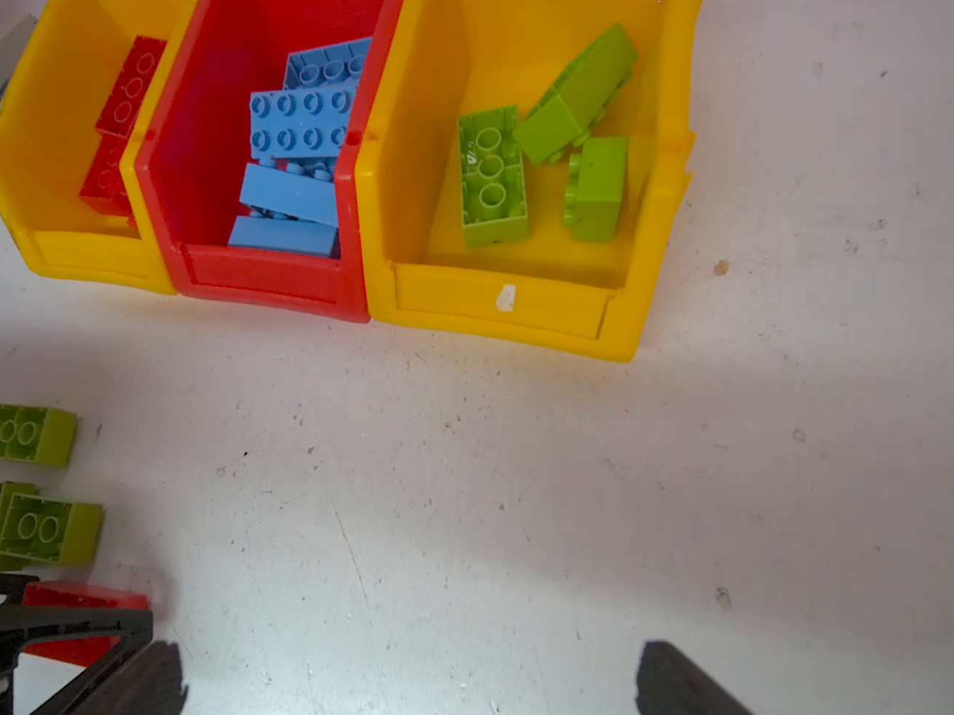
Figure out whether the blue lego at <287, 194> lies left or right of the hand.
Going by the photo, left.
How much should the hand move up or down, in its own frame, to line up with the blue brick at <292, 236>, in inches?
The up/down offset of the blue brick at <292, 236> from the tool axis, in gripper coordinates, is 1.5 inches up.
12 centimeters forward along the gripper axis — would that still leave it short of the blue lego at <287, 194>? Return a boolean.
True
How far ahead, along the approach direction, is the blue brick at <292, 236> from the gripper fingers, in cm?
Something like 20.5 centimeters.
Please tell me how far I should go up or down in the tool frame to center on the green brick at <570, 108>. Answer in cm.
The up/down move of the end effector in its own frame that lines it up with the green brick at <570, 108> is 9.3 centimeters up.
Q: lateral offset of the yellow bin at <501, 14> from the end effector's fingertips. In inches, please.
Around 2.1 inches right.
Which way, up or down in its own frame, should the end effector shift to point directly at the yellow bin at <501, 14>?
In gripper coordinates, pointing straight at the yellow bin at <501, 14> requires the gripper to move up.
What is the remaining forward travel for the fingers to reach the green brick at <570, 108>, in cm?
18.4 centimeters along the approach axis.
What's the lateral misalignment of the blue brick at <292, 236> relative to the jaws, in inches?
2.2 inches left to line up with the blue brick at <292, 236>.
